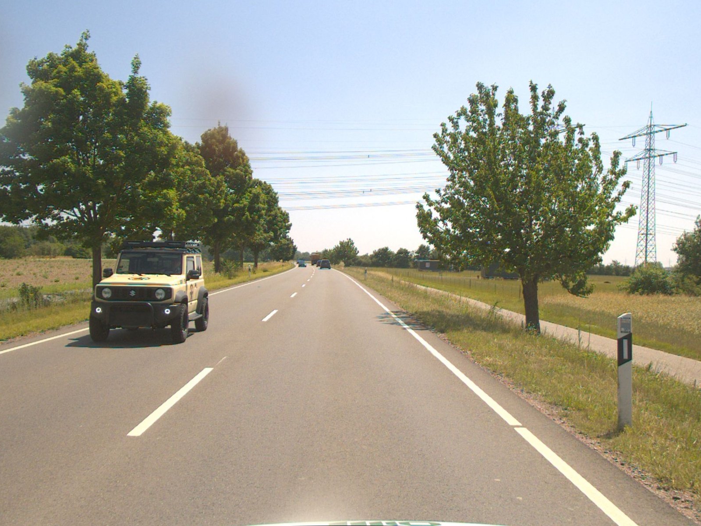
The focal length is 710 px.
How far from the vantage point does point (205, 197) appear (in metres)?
41.8

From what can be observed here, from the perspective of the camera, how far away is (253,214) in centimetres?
5662

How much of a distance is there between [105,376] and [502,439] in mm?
5411

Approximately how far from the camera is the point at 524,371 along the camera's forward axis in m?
9.98

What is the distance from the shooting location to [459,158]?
21.2m

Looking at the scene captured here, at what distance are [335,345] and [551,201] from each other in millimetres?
11986

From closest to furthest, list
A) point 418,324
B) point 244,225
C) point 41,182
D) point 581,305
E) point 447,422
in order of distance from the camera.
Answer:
1. point 447,422
2. point 418,324
3. point 41,182
4. point 581,305
5. point 244,225

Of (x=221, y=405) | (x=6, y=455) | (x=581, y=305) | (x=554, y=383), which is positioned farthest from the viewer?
(x=581, y=305)

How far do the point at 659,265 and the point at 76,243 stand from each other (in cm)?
4090

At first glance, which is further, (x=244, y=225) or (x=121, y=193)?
(x=244, y=225)

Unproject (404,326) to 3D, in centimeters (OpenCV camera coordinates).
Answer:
(126, 142, 1663)

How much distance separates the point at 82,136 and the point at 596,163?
1791cm

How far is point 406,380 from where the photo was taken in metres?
9.18

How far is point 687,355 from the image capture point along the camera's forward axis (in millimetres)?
22385

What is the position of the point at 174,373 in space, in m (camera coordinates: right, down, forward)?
(-2.38, 1.42, 9.55)

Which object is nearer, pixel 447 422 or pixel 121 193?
pixel 447 422

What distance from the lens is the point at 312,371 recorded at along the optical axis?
9655mm

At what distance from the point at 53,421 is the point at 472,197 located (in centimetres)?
1469

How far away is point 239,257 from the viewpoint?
7227 centimetres

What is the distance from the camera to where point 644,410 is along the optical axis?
7.37 meters

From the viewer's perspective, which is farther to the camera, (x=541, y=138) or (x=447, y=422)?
(x=541, y=138)

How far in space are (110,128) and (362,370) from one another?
67.0ft

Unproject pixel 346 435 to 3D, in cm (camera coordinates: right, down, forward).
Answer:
(-3, 145, 625)
